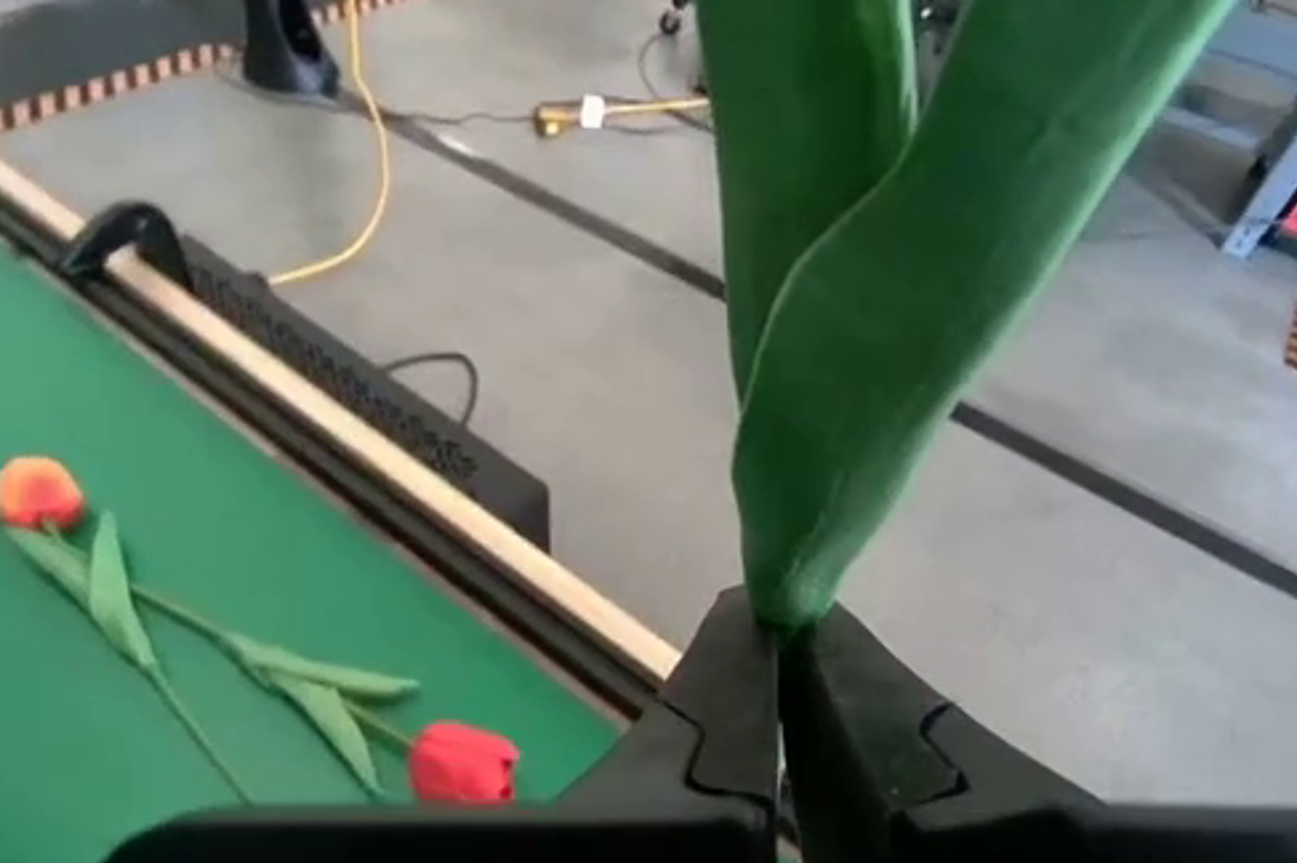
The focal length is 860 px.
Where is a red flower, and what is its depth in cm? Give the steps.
Position in the image: (462, 760)
Opposite edges: (408, 763), (515, 763)
Size in pixels = 515 − 408 = 107 px
Real size ≈ 4.5 cm
Distance from the camera = focal length × real size / size in pixels = 860 × 4.5 / 107 = 36.2 cm
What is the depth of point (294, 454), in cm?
48.4
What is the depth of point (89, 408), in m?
0.493
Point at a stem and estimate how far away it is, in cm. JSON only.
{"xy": [161, 683], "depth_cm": 39.1}
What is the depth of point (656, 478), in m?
1.653
